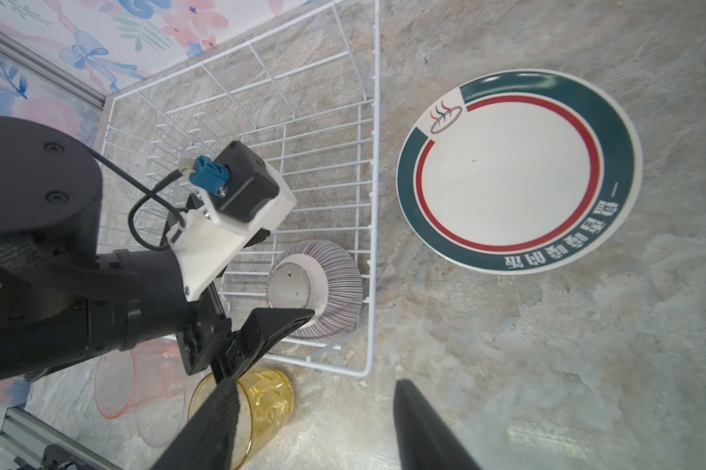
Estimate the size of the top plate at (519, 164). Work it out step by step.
Actual span ≈ 17.8 cm
Opposite edges: (519, 70), (519, 273)
Apparent span = 273 − 70 = 203 px
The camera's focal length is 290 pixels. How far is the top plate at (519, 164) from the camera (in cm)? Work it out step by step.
Distance = focal length × actual span / apparent span = 290 × 17.8 / 203 = 25.4 cm
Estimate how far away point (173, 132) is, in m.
0.583
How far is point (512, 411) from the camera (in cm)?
24.9
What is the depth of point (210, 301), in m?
0.193
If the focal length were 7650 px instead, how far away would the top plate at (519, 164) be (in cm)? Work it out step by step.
Distance = focal length × actual span / apparent span = 7650 × 17.8 / 203 = 670.8 cm
